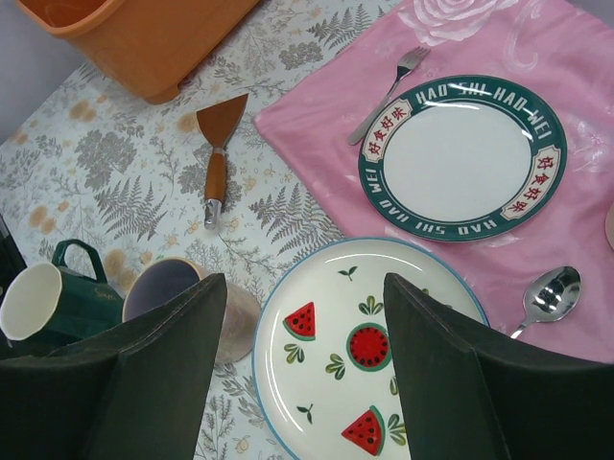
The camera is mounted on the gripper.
Q: Any idea how wide the plate at column 463, row 157 is? Give it in mm. Roughly is fine.
A: The breadth of the plate at column 463, row 157 is about 198 mm.
